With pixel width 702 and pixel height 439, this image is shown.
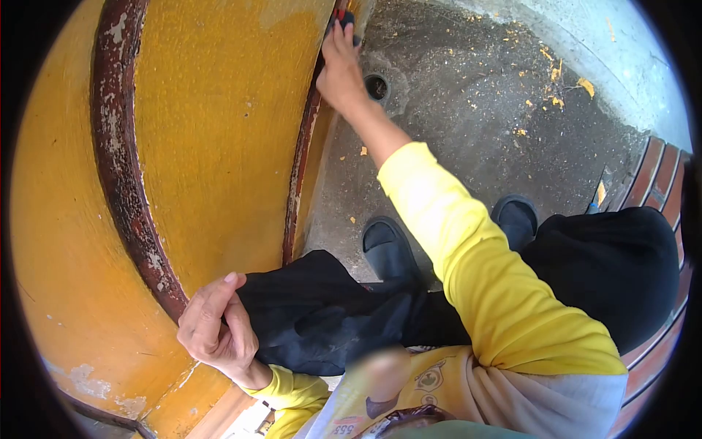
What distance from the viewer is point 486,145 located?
0.359 metres

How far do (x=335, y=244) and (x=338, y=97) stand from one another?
0.409 metres

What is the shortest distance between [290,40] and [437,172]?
0.251 metres

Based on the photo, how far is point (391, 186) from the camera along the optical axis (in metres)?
0.296

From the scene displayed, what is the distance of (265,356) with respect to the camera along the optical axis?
0.232 metres

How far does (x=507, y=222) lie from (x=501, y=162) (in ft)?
0.381

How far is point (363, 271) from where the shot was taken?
0.613 metres

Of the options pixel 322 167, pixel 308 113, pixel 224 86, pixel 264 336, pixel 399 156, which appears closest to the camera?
pixel 224 86

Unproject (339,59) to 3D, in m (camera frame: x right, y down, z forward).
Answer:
(-0.022, -0.217, 0.266)

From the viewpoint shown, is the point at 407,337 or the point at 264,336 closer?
the point at 264,336

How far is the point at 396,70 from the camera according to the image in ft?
1.187

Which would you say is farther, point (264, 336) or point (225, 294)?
point (264, 336)

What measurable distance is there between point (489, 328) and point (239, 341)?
224 millimetres

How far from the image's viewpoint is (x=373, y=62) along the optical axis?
0.370 metres

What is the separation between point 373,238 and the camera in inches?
20.32

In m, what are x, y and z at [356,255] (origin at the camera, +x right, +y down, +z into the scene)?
(0.004, 0.117, 0.597)

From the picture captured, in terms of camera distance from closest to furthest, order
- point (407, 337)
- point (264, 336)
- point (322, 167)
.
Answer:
1. point (264, 336)
2. point (407, 337)
3. point (322, 167)

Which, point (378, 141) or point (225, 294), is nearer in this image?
point (225, 294)

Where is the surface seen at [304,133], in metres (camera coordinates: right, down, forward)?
(-0.093, -0.145, 0.393)

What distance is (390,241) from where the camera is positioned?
1.628 feet

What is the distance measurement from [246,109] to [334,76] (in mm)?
128

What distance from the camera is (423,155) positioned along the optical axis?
26.8 centimetres

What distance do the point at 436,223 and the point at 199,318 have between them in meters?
0.268
